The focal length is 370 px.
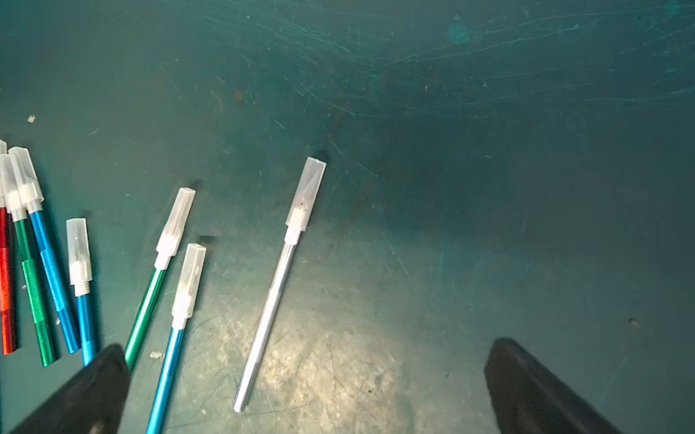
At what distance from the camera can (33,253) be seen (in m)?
0.24

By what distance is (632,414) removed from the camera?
215mm

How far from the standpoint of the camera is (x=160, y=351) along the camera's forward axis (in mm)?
233

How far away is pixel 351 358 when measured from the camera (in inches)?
8.83

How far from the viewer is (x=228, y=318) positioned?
229 mm

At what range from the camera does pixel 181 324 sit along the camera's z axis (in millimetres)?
226

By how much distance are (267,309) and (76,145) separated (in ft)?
0.58

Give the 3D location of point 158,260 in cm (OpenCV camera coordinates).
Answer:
(-12.2, 2.6, 22.7)

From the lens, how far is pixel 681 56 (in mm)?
211

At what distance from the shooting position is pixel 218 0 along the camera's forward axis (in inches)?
9.01

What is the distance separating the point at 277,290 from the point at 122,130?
15.1 centimetres

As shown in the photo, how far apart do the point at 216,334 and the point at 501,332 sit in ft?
0.54

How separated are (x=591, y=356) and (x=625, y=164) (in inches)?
3.72

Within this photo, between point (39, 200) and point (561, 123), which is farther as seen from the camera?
point (39, 200)

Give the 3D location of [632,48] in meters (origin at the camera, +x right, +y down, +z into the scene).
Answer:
(0.154, -0.087, 0.212)

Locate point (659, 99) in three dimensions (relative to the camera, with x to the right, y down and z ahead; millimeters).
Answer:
(164, -60, 212)

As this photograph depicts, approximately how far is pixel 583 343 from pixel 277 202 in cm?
17.7

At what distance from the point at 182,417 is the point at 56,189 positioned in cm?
17.0

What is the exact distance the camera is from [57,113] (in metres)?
0.24
